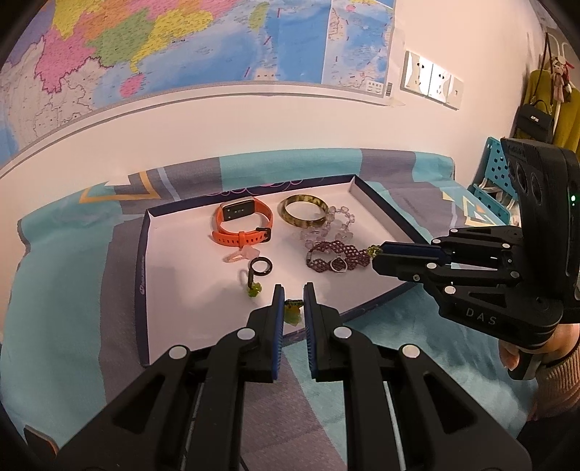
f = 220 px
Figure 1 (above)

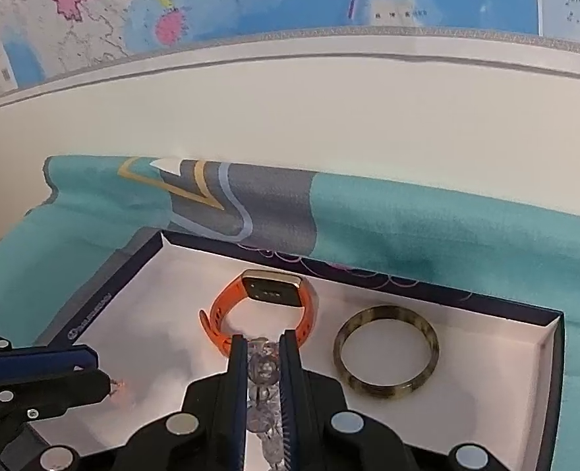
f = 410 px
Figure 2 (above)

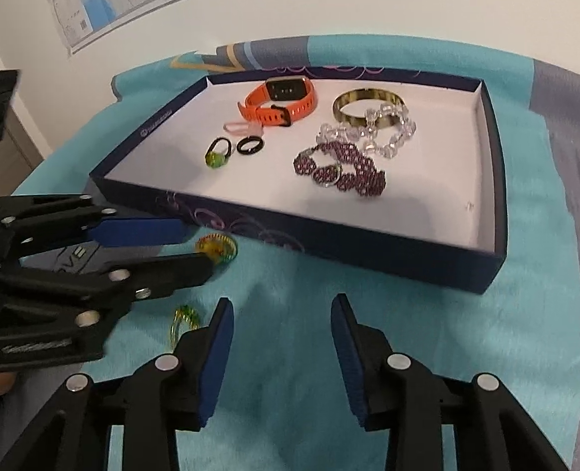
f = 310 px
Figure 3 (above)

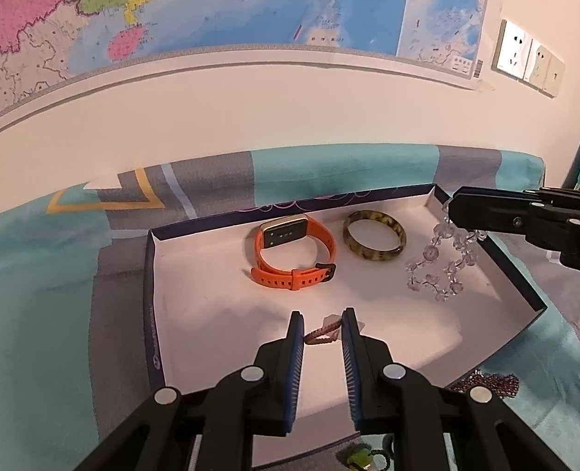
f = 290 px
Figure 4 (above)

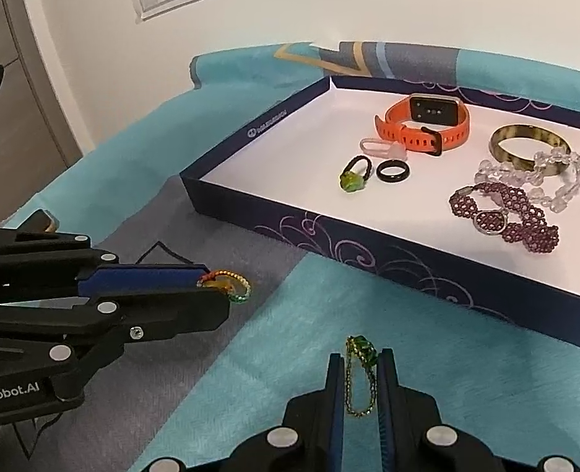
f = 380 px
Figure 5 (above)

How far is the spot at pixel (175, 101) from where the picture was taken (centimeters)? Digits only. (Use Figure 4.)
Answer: 24
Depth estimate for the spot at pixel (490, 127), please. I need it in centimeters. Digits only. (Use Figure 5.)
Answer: 26
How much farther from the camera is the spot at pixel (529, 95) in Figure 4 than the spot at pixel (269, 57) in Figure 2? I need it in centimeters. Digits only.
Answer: 5
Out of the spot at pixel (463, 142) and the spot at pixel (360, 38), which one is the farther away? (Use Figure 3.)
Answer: spot at pixel (360, 38)
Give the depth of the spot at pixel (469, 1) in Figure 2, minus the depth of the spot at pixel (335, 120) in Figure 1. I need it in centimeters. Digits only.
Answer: -15
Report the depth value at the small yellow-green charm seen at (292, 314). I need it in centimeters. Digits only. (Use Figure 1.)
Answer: 13
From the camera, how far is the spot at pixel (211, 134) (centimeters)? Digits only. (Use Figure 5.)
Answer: 39
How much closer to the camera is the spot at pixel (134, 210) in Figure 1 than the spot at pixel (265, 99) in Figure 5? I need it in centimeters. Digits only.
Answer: 17
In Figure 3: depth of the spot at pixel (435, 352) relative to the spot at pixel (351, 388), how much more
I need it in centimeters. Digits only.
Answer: 3
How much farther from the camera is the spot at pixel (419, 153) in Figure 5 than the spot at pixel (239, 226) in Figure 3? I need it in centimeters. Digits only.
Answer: 9
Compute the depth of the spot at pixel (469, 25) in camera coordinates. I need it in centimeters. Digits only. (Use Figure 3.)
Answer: 22
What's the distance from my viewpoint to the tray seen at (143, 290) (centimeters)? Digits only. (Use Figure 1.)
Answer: 16
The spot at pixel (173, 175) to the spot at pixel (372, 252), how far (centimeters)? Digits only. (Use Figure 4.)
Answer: 20
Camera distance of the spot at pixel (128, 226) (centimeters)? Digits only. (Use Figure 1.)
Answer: 24
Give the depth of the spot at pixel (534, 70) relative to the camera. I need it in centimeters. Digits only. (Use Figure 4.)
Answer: 29
